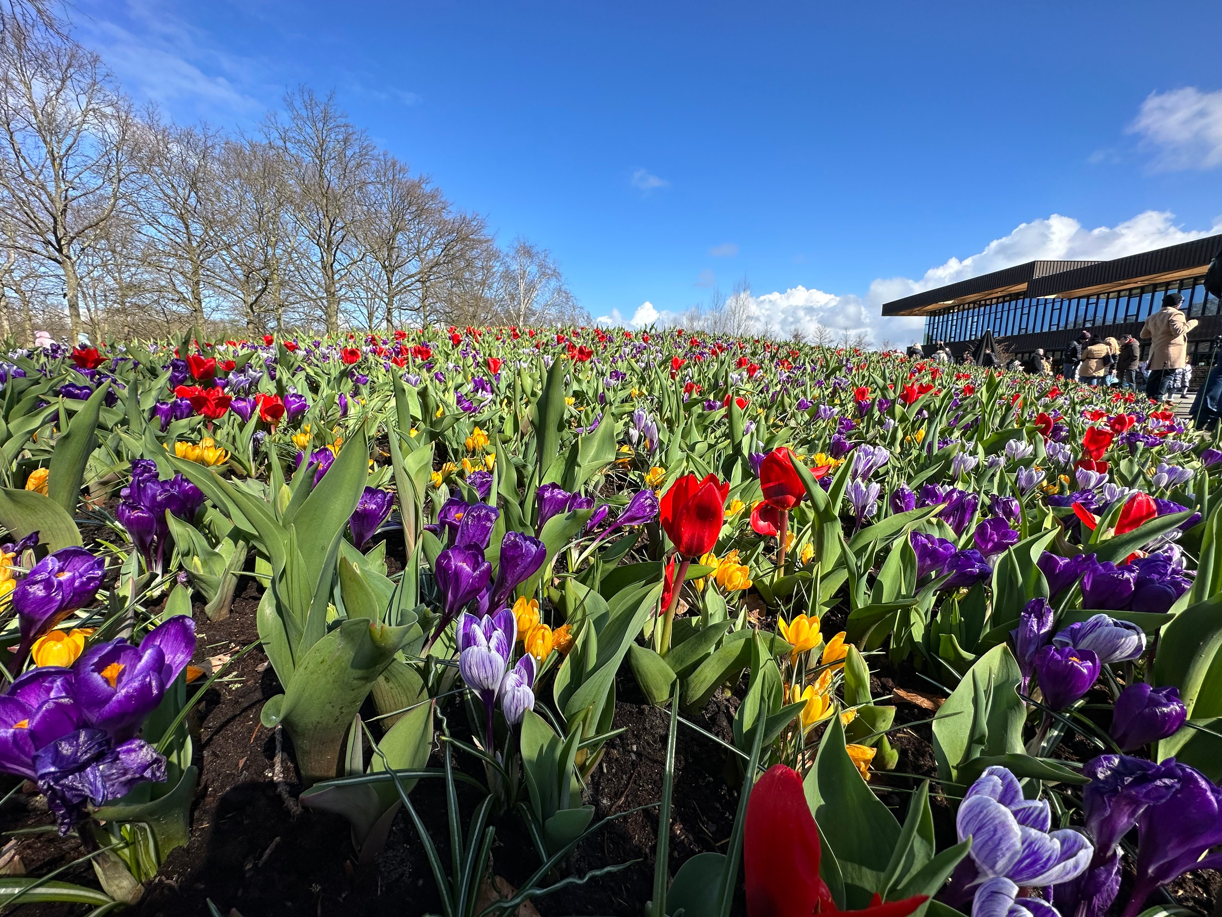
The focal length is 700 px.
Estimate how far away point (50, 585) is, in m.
0.363
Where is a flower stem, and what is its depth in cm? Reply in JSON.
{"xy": [672, 605], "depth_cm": 50.1}
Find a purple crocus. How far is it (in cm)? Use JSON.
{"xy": [1017, 836], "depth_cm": 26.2}
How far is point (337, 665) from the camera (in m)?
0.344
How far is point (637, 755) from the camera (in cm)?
45.6
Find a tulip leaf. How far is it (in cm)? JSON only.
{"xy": [849, 819], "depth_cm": 31.7}
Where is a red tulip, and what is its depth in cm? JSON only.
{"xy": [694, 514], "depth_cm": 44.0}
